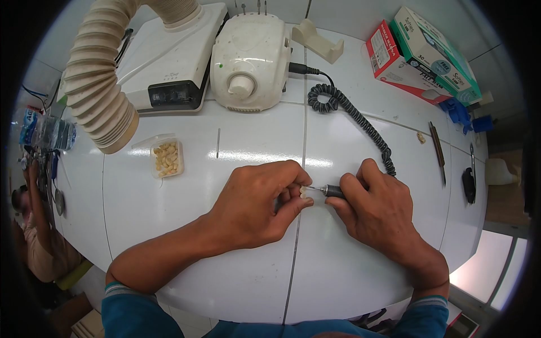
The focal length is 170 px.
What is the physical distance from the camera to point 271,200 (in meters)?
0.17

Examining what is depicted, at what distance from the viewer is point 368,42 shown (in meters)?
0.23

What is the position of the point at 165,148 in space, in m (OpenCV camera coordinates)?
(-0.161, -0.041, 0.226)

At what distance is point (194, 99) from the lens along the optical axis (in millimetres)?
193

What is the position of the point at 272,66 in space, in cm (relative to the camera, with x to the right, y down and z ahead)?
(0.2, -12.8, 17.6)

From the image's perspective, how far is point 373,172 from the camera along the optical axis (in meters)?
0.19

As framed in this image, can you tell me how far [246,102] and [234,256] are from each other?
22.3 cm

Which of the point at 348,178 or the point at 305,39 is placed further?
the point at 305,39

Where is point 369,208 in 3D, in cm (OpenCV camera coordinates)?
(11.6, 3.9, 17.7)

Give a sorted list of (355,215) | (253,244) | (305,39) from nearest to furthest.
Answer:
(253,244) < (355,215) < (305,39)

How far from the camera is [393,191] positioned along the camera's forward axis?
17.6 cm

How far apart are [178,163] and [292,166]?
16.1 centimetres

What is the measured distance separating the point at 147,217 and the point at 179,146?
14.7 cm

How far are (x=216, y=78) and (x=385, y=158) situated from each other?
0.896ft

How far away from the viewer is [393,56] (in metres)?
0.18

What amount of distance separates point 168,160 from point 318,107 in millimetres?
238

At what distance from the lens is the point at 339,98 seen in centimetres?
22.7

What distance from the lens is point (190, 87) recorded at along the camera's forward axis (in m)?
0.18

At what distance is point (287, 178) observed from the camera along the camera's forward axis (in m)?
0.18

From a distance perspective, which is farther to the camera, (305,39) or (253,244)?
(305,39)

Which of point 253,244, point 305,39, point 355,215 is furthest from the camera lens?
point 305,39

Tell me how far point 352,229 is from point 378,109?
0.21 metres
